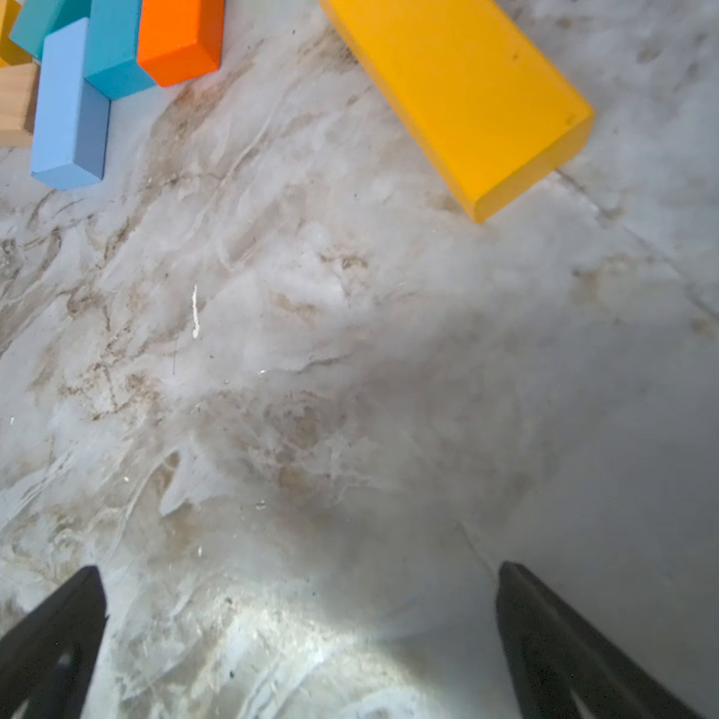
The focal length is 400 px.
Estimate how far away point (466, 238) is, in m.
0.110
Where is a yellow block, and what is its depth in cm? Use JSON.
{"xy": [497, 118], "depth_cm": 9.6}
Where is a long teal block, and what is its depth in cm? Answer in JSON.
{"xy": [114, 73], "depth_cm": 16.2}
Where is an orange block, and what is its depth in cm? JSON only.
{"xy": [181, 26], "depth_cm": 14.3}
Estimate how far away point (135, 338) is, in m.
0.157
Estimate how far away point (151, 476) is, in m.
0.147
